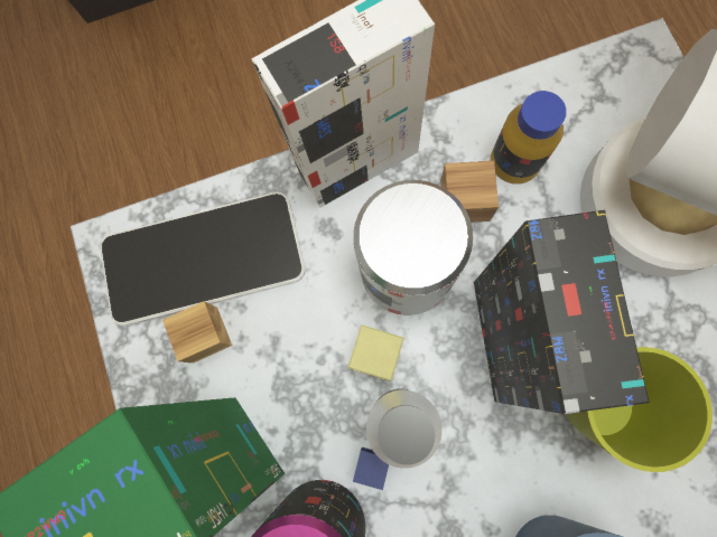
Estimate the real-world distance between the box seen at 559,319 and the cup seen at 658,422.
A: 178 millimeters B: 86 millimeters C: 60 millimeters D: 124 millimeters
A
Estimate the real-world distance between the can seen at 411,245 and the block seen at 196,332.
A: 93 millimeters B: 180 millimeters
B
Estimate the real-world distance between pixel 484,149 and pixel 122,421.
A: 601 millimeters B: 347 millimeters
B
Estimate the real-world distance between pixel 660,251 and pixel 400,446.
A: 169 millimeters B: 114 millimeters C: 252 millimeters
C
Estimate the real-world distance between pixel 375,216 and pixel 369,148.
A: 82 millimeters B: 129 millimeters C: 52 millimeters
A
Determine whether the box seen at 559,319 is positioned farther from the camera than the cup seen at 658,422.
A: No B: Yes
A
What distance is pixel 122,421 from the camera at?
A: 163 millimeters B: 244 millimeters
B
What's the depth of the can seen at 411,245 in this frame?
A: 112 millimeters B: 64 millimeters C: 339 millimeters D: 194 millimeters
C
